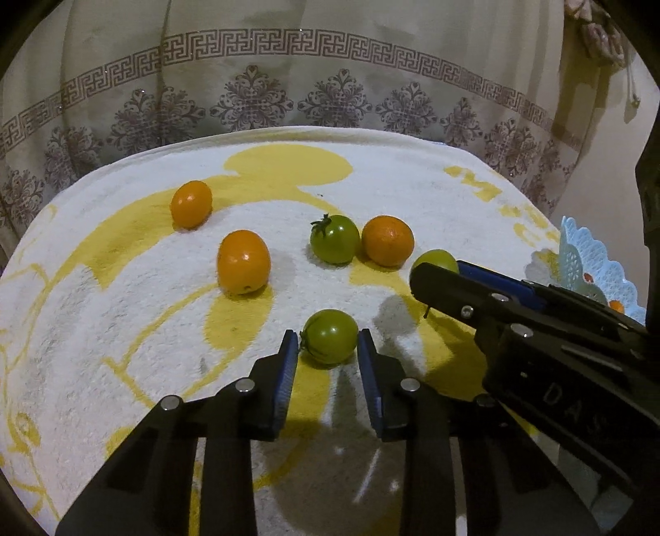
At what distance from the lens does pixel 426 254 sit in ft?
0.427

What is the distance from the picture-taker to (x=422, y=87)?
38.5cm

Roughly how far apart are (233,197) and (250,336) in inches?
5.54

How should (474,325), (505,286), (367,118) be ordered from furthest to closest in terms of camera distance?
(367,118), (505,286), (474,325)

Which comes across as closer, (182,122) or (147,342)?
(147,342)

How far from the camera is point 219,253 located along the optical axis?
0.143 meters

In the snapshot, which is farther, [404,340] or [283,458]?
[404,340]

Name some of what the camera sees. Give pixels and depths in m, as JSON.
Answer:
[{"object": "green tomato", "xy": [330, 336], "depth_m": 0.117}, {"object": "patterned curtain", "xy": [289, 62], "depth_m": 0.304}]

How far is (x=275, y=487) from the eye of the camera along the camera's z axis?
8.4cm

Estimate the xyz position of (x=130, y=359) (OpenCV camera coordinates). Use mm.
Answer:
(-115, 51, 110)

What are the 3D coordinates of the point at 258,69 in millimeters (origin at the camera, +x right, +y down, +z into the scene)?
(-110, -327, 301)

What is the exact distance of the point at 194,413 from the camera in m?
0.065

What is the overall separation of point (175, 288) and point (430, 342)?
6.73 inches

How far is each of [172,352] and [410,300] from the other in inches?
6.13

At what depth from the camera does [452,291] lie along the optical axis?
96mm

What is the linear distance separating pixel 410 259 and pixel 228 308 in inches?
5.52

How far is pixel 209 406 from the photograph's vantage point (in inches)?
2.55

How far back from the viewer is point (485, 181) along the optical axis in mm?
303
